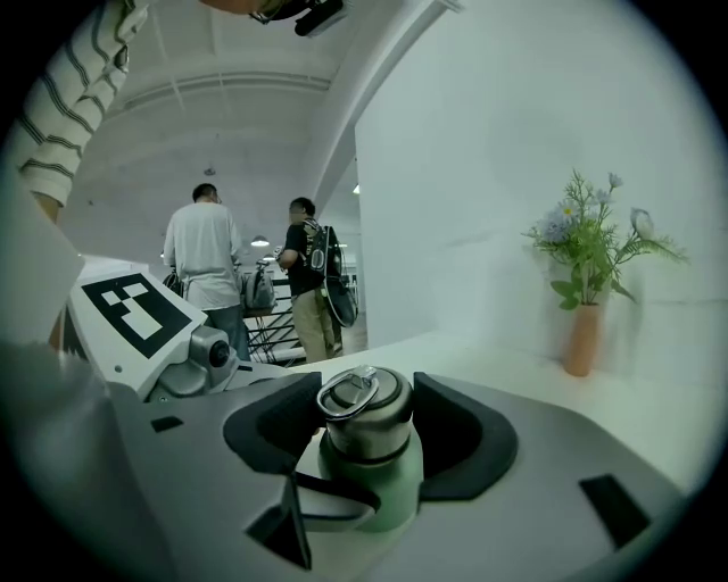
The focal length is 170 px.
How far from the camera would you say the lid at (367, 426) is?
about 7.6cm
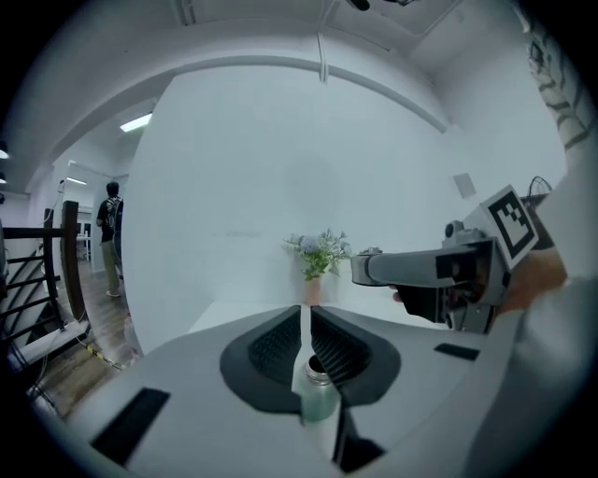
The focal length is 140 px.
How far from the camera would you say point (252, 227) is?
about 55.3cm
